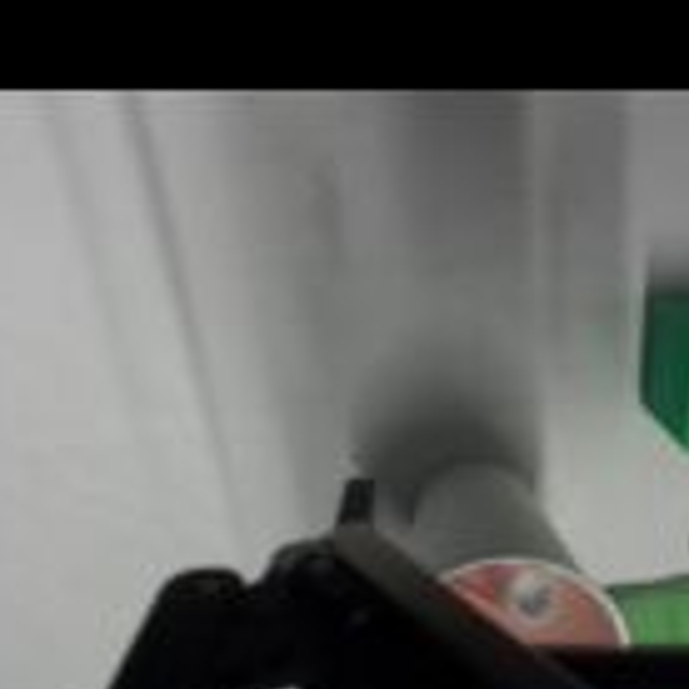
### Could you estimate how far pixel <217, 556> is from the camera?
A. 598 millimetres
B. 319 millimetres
B

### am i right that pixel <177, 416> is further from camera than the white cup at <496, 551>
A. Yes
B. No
A

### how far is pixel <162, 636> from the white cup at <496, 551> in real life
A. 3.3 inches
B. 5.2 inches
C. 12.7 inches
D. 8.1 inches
B

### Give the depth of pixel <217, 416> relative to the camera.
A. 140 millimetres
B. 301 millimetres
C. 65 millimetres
B

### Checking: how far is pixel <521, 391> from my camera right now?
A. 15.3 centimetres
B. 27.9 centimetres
B

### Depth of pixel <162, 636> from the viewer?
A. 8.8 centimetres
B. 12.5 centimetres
A

